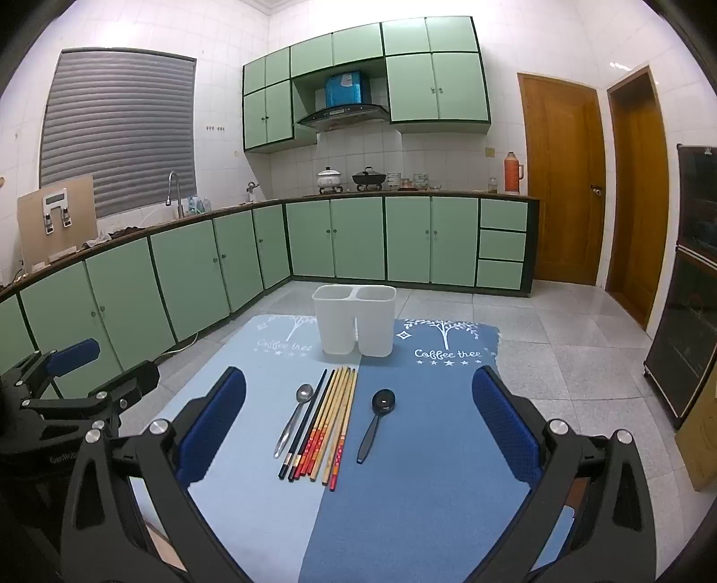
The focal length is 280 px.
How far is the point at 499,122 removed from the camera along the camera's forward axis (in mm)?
1890

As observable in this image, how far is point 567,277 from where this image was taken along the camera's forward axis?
2173 mm

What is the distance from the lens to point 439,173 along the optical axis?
7.499 feet

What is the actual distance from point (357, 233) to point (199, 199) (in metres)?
1.436

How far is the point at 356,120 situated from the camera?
219.1 cm

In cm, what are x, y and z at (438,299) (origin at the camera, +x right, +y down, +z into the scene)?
(59.5, 4.5, 200.2)

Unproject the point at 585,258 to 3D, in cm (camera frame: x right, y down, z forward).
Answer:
(224.0, -34.5, 203.1)

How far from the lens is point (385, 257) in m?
2.226

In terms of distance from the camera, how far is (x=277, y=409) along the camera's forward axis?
0.398 metres

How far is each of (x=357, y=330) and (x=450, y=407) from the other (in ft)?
0.746

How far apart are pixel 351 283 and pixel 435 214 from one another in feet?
3.089

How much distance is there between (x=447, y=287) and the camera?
213.2 cm

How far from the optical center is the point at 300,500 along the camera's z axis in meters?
0.248

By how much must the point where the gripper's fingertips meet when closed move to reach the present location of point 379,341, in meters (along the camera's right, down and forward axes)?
(0.037, 0.053, 0.383)

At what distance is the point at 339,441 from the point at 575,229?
9.141ft

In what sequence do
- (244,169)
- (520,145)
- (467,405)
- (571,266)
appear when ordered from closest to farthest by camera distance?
1. (467,405)
2. (520,145)
3. (571,266)
4. (244,169)

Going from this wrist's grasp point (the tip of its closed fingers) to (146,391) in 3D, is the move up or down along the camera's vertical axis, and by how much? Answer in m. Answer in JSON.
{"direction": "down", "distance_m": 0.021}

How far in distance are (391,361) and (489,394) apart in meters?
0.419

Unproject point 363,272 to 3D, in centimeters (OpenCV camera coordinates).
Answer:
(3.2, -18.2, 234.9)

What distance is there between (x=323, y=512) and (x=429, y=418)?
0.671 feet

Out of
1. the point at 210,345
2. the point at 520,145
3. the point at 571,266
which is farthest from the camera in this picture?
the point at 571,266

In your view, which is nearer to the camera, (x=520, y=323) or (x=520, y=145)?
(x=520, y=323)

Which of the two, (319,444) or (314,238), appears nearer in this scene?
(319,444)

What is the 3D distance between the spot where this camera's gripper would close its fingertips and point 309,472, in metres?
0.251

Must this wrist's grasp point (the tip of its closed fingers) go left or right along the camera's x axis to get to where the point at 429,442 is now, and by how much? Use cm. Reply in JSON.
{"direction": "right", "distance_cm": 9.4}

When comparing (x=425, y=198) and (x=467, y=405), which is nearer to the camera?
(x=467, y=405)

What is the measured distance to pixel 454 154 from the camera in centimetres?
216.9
